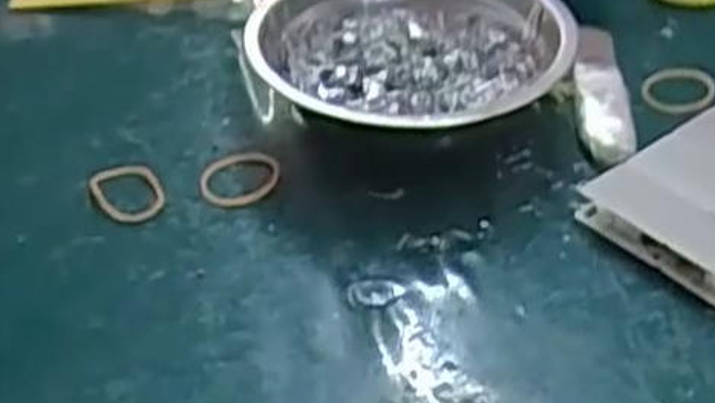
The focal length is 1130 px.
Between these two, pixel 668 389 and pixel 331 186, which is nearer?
pixel 668 389

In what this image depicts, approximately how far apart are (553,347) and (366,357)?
60 mm

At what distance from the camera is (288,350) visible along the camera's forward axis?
1.185ft

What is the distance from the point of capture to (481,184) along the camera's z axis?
412 mm

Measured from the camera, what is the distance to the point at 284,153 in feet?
1.420

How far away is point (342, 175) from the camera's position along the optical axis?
41.6 cm

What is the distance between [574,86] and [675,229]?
93 millimetres

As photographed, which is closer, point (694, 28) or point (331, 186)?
point (331, 186)

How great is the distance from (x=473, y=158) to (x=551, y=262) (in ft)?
0.179

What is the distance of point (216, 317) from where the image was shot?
377mm

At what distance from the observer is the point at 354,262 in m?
0.389

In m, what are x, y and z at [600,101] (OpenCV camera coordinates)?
(0.095, -0.039, 0.440)

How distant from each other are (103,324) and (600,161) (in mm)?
187

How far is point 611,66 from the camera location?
0.468 m

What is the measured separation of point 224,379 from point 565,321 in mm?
112

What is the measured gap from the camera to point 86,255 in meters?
0.408

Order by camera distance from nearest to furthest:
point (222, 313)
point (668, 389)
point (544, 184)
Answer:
point (668, 389)
point (222, 313)
point (544, 184)

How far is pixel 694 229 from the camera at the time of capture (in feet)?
1.237

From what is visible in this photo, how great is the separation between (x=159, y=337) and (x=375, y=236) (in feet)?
0.271

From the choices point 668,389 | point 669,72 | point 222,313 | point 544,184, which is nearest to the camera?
point 668,389

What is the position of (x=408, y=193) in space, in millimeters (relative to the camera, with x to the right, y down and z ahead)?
(18, -3, 412)

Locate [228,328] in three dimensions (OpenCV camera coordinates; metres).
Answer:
(-0.043, 0.042, 0.373)

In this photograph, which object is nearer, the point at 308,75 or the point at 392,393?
the point at 392,393
